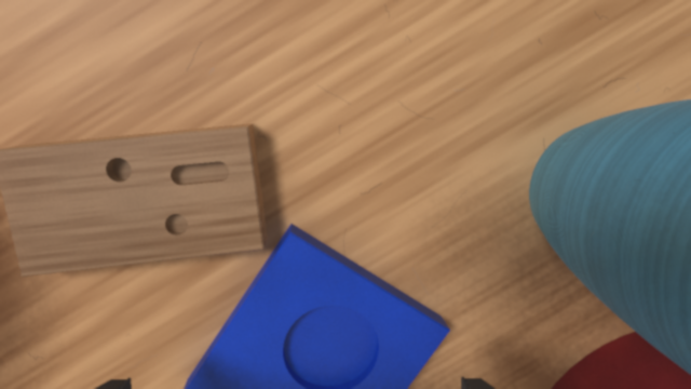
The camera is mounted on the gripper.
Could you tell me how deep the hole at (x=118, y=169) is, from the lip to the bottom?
5 millimeters.
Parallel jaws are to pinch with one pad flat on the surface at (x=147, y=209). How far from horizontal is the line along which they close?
90 degrees.
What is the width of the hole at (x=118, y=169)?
7 millimeters.
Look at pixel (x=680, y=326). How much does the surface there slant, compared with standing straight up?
0 degrees.
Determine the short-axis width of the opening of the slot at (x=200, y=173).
6 millimeters.
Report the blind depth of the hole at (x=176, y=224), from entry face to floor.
3 millimeters.
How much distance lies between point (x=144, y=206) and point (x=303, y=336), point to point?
67 millimeters.
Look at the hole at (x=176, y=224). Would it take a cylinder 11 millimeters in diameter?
No.
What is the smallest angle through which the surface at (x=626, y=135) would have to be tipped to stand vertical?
6 degrees.
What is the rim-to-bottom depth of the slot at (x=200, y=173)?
4 millimeters.
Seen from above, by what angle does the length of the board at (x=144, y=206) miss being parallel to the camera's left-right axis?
5 degrees.
